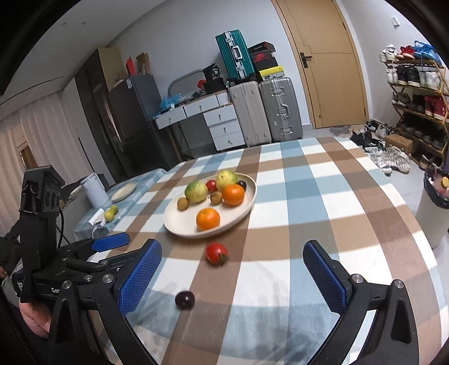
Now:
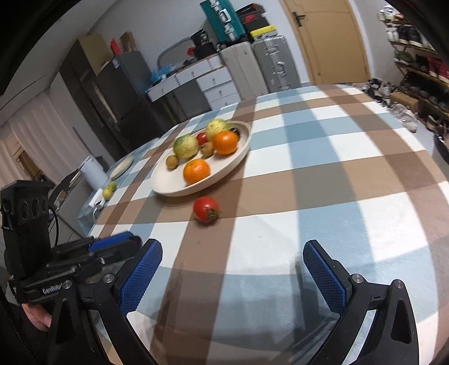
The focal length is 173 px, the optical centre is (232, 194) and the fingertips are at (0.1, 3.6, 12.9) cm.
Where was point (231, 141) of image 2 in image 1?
[239, 195]
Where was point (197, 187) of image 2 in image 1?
[209, 233]
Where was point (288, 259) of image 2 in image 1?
[282, 296]
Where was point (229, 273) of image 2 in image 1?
[235, 304]
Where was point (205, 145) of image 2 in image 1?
[215, 194]
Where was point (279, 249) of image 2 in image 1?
[274, 288]
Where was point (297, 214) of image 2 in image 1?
[290, 263]
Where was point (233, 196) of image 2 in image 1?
[239, 244]
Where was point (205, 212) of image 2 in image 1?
[217, 257]
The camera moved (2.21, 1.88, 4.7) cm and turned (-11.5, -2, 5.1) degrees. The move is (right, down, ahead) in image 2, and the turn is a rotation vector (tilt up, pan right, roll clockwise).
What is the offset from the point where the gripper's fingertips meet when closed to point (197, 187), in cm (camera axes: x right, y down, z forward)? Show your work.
In image 1: (209, 233)
Lens distortion: small
Corrected for the turn = (209, 233) rotated by (11.5, 2, -5.1) degrees = (218, 199)
Disparity in x = 218 − 197 = 21 px
Pixels from centre = 218 − 232 = -14 px
Depth = (focal length × move right − pixels from centre × move ahead) ÷ disparity = (173 × 2.21 − (-14) × 4.7) ÷ 21 = (382.33 − (-65.8)) ÷ 21 = 448.13 ÷ 21 = 21.3 cm
Right of the camera = (x − centre x) × depth ÷ focal length = (197 − 232) × 21.3 ÷ 173 = -4.3 cm
Down from the camera = (y − centre y) × depth ÷ focal length = (187 − 194) × 21.3 ÷ 173 = -0.9 cm
Offset = (right, down, depth) − fingertips = (-4.3, -0.9, 21.3) − (0.1, 3.6, 12.9) = (-4.4, -4.5, 8.4) cm
Is that point where the fingertips would close? no
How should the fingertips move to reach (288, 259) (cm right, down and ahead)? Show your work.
In image 1: (282, 296)
Lens distortion: too large to triangulate
Depth ≈ 13.2 cm
Right of the camera ≈ 4.7 cm
Down from the camera ≈ 5.4 cm
Offset = (right, down, depth) − fingertips = (4.7, 5.4, 13.2) − (0.1, 3.6, 12.9) = (4.6, 1.8, 0.3) cm
Is that point where the fingertips would close? maybe
